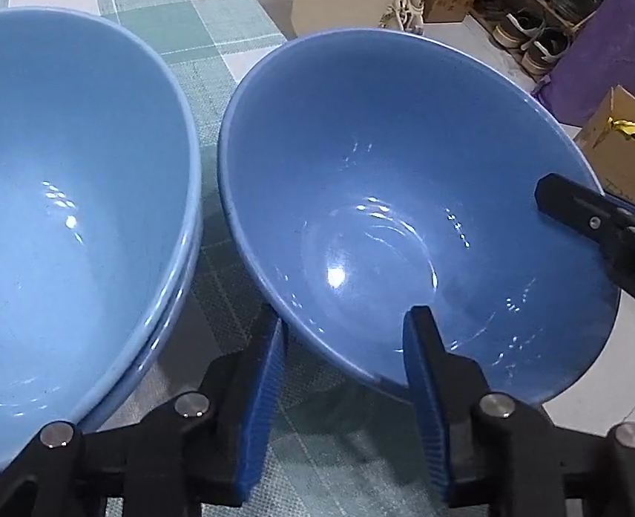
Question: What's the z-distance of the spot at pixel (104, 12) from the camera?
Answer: 13.0 in

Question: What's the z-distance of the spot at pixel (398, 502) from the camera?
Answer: 8.4 in

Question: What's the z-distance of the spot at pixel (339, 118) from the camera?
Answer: 8.5 in

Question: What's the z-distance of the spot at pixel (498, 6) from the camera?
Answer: 60.6 in

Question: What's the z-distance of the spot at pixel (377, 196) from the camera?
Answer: 9.1 in

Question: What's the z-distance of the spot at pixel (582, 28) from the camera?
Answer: 48.7 in

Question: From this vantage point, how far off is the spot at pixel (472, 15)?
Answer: 63.7 in

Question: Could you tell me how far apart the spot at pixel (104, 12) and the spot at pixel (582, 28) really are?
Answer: 61.0 in

